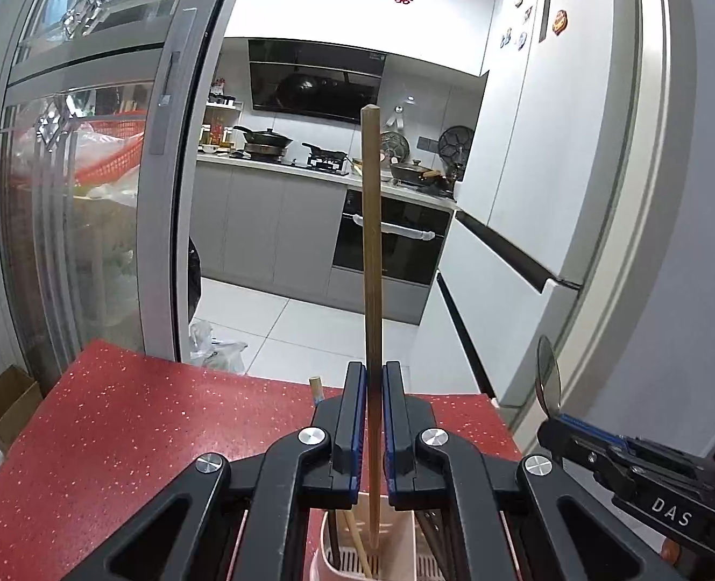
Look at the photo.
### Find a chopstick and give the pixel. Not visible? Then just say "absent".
[372, 263]

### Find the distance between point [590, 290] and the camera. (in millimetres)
About 397 millimeters.

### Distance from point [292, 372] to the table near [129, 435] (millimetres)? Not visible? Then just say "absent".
About 1091 millimeters.

